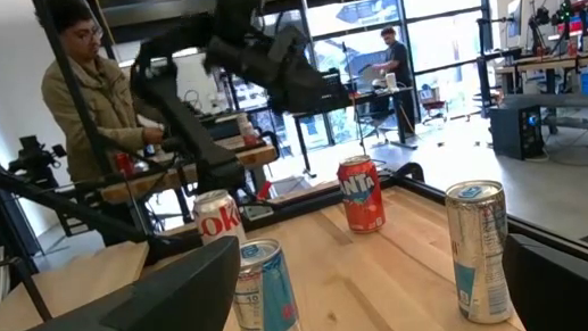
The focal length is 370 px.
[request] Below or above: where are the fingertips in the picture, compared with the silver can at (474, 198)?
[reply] below
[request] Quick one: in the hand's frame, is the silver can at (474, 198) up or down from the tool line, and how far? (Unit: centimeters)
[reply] down by 6.1 cm
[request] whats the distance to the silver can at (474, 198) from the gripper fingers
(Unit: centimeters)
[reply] 24.1 cm
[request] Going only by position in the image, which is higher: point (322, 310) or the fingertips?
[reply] the fingertips
